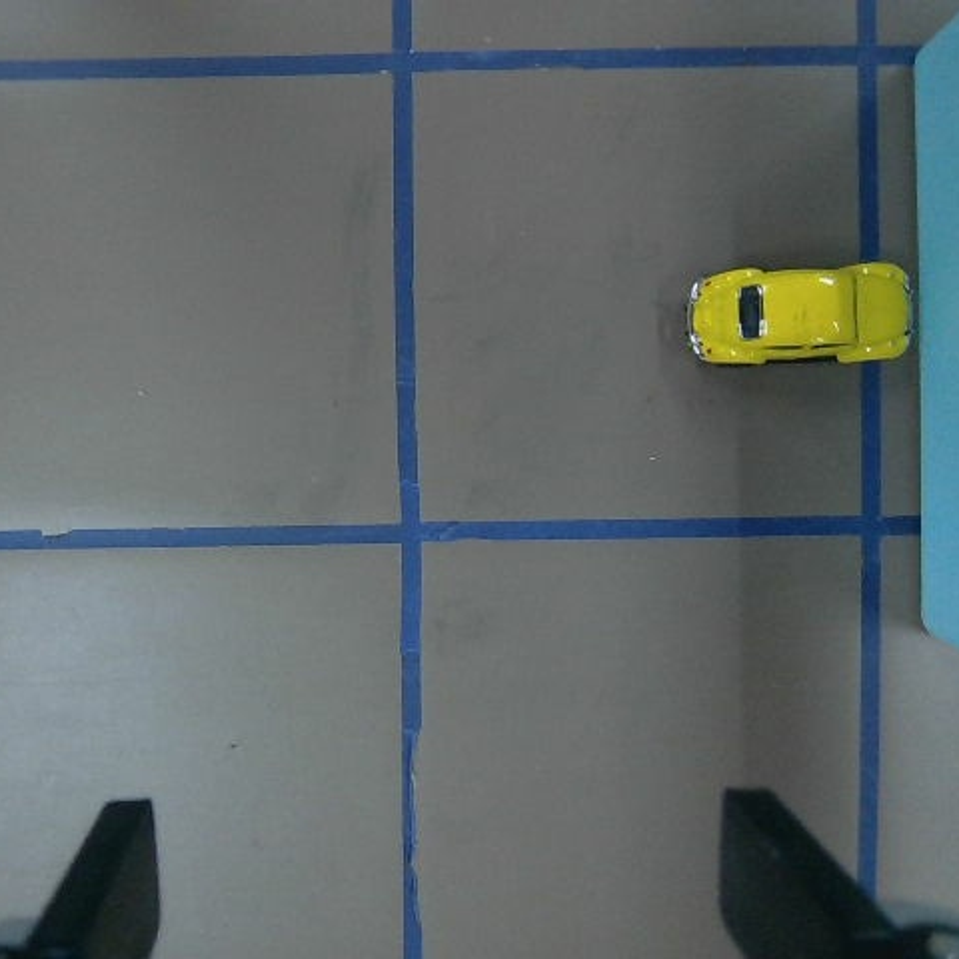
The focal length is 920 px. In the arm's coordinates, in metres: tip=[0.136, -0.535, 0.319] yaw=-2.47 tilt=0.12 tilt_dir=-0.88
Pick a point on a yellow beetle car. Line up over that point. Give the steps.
Yellow beetle car: pixel (846, 314)
Spot straight below the gripper: (392, 605)
Offset right in the picture ≈ 0.216 m
Offset up in the picture ≈ 0.139 m
Picture right, in the arm's axes = (cos(yaw), sin(yaw)) = (cos(-2.47), sin(-2.47)) = (-0.783, -0.622)
Picture up, in the arm's axes = (-sin(yaw), cos(yaw)) = (0.622, -0.783)
Move = offset right × picture right + offset up × picture up = 0.216 × (-0.783, -0.622) + 0.139 × (0.622, -0.783) = (-0.083, -0.243) m
New position = tip + move = (0.136, -0.535) + (-0.083, -0.243) = (0.053, -0.778) m
Length of the move = √((-0.083)² + (-0.243)²) = 0.257 m
Lined up to begin with (within 0.02 m)? 0.257 ≥ 0.02, so no
